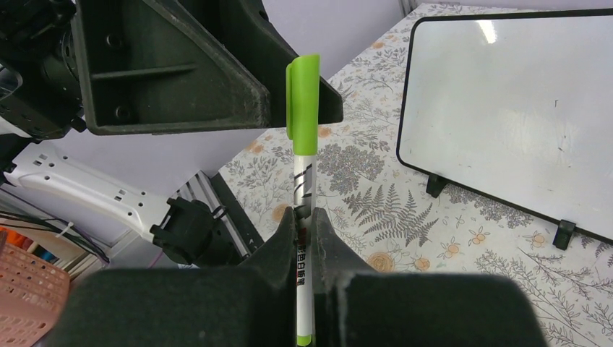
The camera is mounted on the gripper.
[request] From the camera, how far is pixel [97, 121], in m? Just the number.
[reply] 0.129
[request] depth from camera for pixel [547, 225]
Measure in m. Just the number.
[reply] 0.368
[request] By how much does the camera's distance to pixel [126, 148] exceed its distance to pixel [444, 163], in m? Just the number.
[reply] 0.244
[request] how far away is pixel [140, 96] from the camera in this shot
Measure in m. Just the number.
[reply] 0.136
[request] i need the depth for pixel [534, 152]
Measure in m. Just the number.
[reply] 0.341
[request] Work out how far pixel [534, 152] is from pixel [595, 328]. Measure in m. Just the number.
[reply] 0.178
